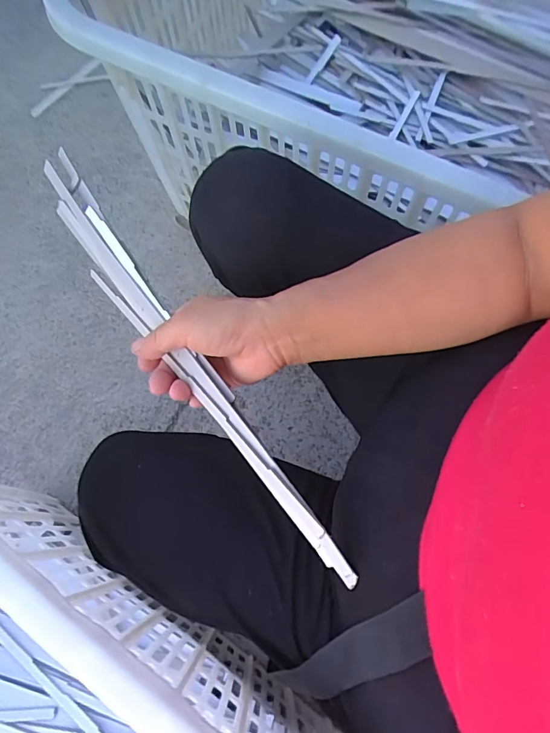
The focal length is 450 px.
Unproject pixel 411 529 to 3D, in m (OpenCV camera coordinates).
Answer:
(0.085, 0.102, 0.285)

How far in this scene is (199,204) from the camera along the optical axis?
38.0 centimetres

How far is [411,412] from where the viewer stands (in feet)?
1.037

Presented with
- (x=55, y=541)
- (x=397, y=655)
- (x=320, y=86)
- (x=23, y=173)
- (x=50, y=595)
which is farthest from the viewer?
(x=23, y=173)

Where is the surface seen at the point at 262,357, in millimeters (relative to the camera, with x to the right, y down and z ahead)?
(-9, -7, 330)

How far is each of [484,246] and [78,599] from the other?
465 mm

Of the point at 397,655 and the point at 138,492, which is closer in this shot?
the point at 397,655

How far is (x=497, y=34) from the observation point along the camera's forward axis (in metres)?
0.670

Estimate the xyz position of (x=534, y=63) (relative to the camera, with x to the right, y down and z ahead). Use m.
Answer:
(0.383, -0.448, 0.669)

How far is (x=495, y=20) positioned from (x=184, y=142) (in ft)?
1.641

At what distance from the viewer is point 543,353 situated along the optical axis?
21.0 centimetres

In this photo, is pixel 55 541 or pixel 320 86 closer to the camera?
pixel 55 541

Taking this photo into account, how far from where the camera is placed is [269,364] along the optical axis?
33.4 centimetres

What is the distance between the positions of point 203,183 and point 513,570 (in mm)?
335

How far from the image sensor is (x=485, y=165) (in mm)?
671

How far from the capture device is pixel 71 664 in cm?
30.1

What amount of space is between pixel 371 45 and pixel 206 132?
31.2 cm

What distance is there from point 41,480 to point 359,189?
2.167 ft

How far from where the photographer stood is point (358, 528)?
0.313 meters

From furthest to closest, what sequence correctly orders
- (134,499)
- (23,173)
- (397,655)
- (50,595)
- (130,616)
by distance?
(23,173)
(130,616)
(134,499)
(50,595)
(397,655)

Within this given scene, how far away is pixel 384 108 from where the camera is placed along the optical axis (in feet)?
2.170

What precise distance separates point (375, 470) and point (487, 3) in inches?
29.05
